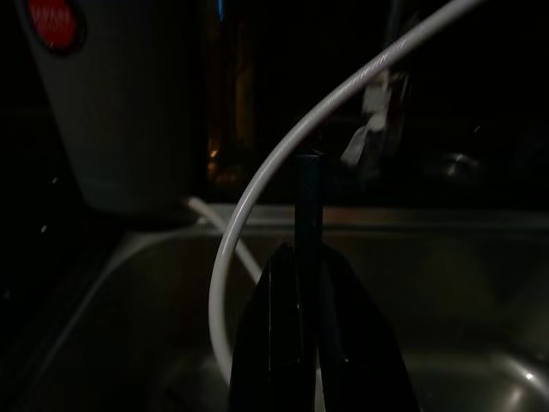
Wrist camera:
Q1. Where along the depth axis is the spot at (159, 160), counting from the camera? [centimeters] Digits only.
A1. 30.6

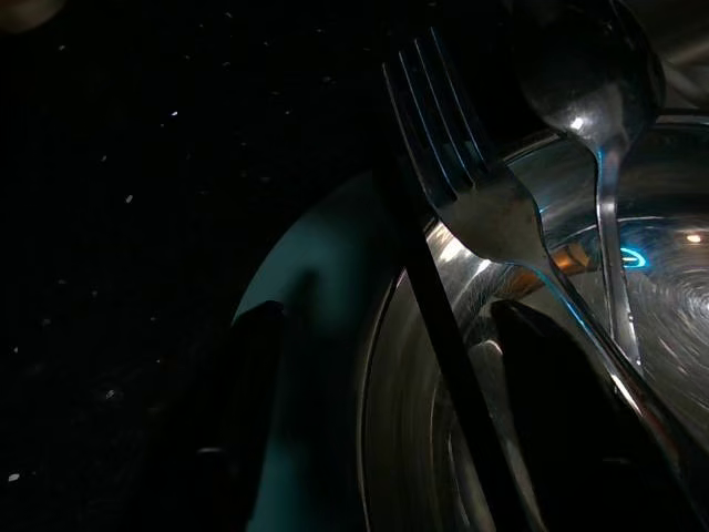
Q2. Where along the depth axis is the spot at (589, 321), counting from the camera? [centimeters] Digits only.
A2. 11.9

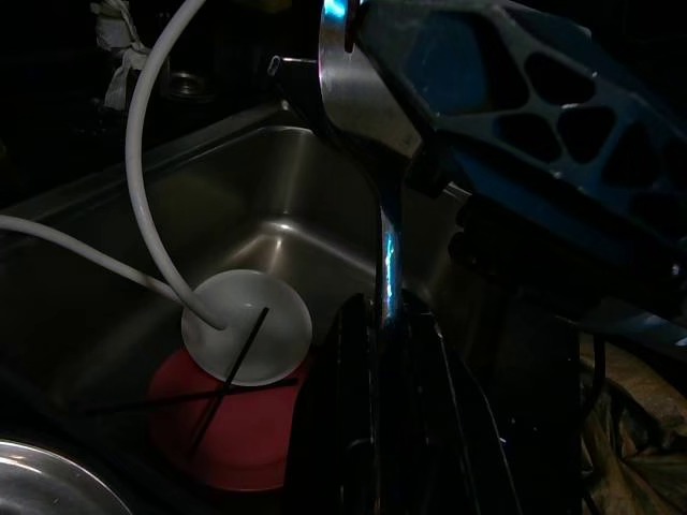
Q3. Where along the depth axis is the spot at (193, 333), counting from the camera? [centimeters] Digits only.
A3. 48.5

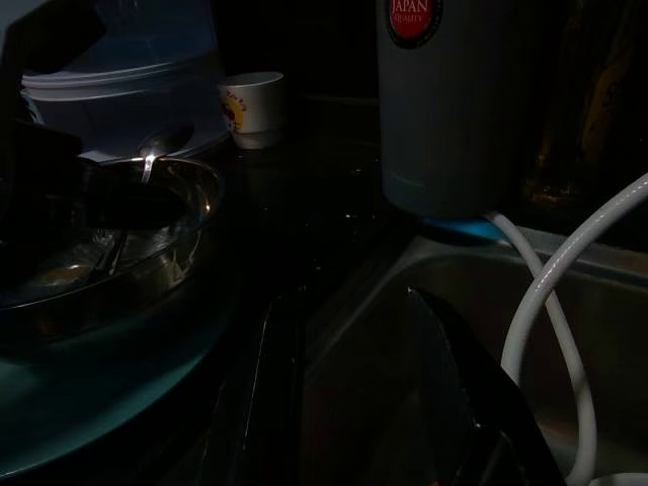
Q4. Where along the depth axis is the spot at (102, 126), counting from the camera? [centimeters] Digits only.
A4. 48.2

